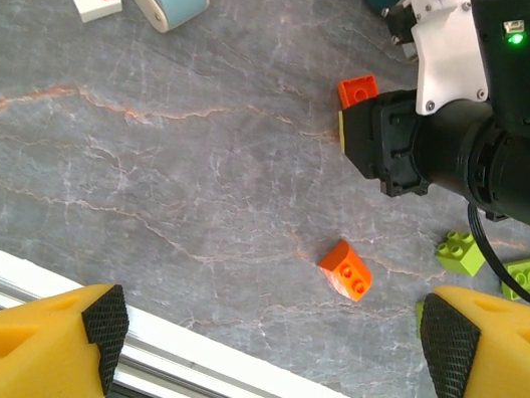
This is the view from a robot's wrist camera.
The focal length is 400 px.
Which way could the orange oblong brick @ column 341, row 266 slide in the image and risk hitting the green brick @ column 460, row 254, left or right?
right
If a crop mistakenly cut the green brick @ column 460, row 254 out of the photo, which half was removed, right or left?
right
